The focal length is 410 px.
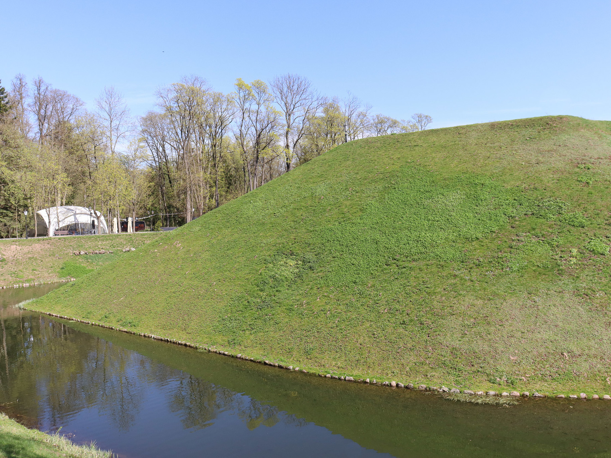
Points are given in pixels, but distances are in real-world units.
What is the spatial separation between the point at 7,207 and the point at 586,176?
63720 mm

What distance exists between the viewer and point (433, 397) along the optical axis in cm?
1375

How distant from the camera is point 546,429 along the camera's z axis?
37.5 ft

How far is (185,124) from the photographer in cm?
5834

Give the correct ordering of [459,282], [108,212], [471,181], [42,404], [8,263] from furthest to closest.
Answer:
[108,212], [8,263], [471,181], [459,282], [42,404]

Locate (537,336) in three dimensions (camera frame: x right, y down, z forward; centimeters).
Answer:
(848, 393, 1506)

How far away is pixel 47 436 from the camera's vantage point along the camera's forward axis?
11205 mm

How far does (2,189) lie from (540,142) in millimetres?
59071

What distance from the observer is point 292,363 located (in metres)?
17.2

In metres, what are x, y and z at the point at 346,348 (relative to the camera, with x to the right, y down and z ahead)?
(1.71, 4.95, 17.03)

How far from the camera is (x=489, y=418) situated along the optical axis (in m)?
12.2

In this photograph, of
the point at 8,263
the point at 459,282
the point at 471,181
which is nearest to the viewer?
the point at 459,282

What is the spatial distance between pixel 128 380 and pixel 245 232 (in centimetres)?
1418

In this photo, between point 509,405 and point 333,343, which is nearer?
point 509,405

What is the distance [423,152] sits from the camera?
1205 inches

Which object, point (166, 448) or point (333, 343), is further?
point (333, 343)

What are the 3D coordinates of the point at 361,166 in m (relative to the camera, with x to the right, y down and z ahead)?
(4.35, -4.89, 31.97)

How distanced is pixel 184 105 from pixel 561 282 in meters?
52.1

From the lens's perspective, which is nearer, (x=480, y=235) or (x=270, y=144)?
(x=480, y=235)

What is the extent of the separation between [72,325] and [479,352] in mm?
23820

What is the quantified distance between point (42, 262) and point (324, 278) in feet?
120

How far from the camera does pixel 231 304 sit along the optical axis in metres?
22.3

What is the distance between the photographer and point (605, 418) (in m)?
11.8
